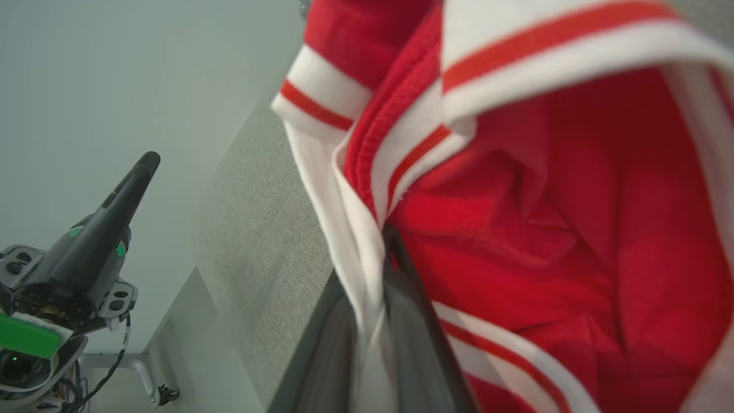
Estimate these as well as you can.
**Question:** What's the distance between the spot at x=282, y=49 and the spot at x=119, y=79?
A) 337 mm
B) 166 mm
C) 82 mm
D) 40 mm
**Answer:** A

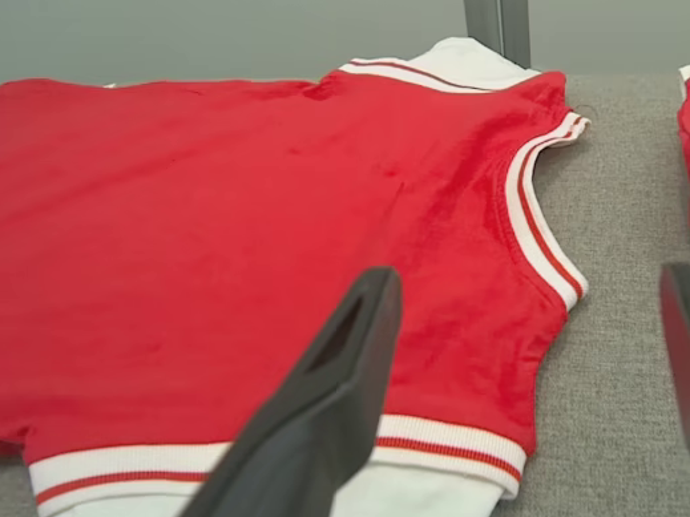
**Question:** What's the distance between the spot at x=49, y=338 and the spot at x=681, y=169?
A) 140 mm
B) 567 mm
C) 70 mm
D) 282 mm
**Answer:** D

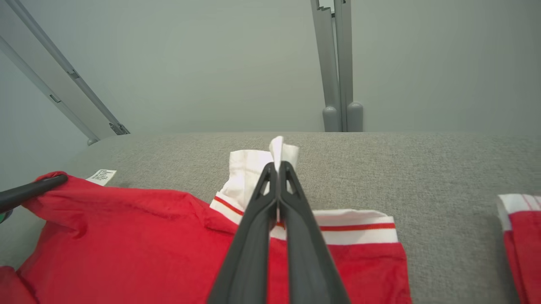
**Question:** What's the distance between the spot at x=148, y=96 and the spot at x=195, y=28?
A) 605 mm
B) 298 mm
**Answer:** B

